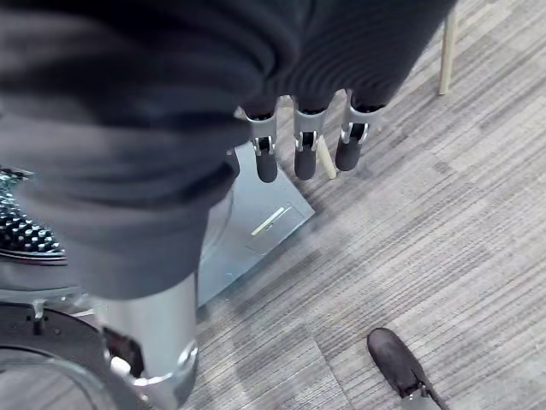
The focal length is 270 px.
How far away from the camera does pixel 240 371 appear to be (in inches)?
23.42

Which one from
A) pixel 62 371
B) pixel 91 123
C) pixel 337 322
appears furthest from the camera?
pixel 337 322

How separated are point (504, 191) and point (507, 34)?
1.343 ft

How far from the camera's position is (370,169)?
26.22 inches

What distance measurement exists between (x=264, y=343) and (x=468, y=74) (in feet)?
2.574

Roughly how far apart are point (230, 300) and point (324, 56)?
666mm

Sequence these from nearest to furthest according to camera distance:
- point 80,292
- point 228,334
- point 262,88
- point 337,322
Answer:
point 262,88 < point 80,292 < point 337,322 < point 228,334

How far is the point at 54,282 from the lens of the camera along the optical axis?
1.240 feet

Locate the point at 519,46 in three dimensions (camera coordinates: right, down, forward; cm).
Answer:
(56.4, -36.3, 65.4)

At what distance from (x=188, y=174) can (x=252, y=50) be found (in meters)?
0.027

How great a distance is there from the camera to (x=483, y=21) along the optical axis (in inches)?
28.15

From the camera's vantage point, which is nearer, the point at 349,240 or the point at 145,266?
the point at 145,266

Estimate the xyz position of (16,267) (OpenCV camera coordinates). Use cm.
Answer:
(-34.7, 8.5, 34.7)

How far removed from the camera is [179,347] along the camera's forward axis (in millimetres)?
71

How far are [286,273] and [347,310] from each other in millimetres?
156

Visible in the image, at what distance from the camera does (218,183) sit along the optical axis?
0.061m

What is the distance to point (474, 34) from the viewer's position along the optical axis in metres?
0.711

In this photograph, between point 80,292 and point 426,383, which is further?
point 426,383

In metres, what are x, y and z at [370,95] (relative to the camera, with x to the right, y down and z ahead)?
(0.034, -0.039, 0.100)

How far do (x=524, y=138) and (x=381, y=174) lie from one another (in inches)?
10.78

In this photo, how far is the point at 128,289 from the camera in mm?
58

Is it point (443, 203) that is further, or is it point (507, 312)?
point (443, 203)

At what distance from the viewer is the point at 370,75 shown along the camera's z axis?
0.084 meters
